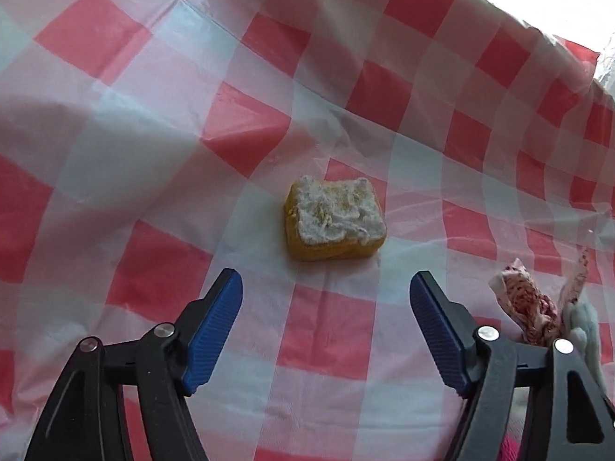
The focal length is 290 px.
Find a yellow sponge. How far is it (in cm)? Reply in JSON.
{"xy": [334, 219], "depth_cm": 18.1}
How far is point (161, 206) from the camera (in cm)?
14.0
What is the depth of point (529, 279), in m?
0.159
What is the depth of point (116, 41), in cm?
10.6
